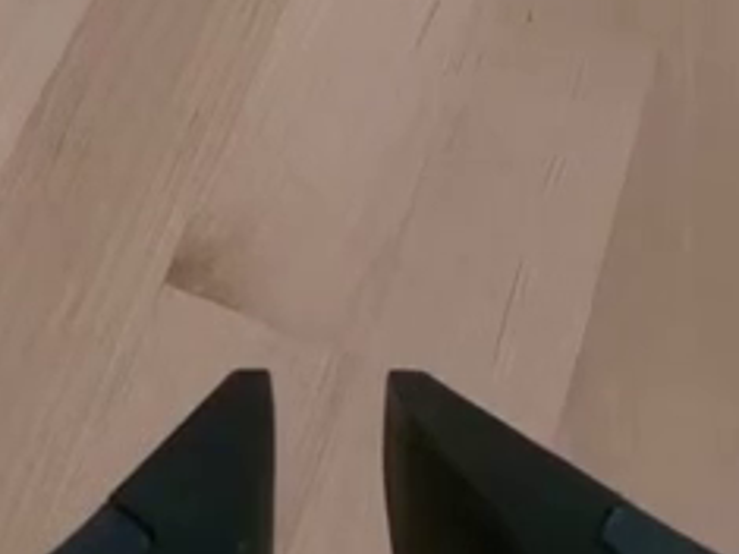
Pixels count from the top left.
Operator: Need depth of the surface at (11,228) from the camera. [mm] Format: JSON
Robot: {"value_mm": 229}
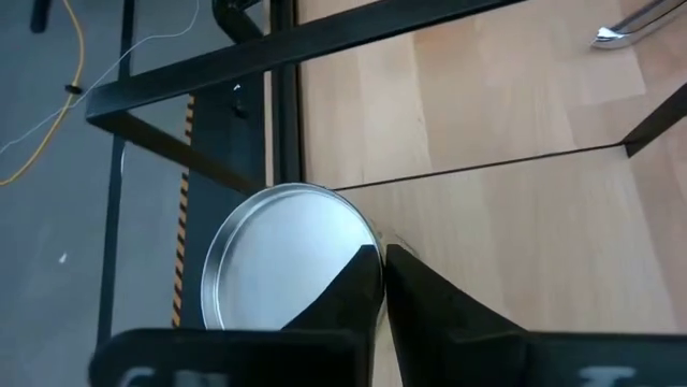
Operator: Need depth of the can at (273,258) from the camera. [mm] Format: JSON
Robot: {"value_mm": 118}
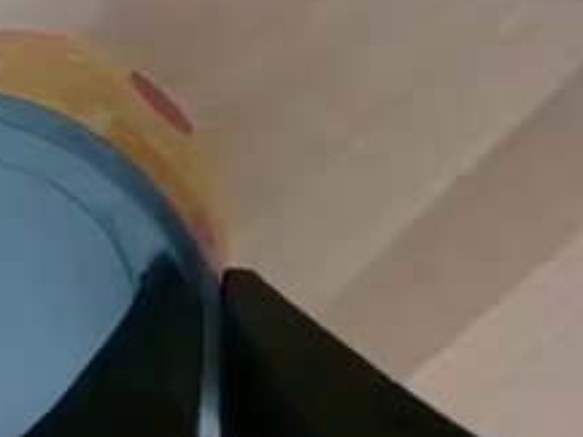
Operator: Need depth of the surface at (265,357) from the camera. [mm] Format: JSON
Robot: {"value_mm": 83}
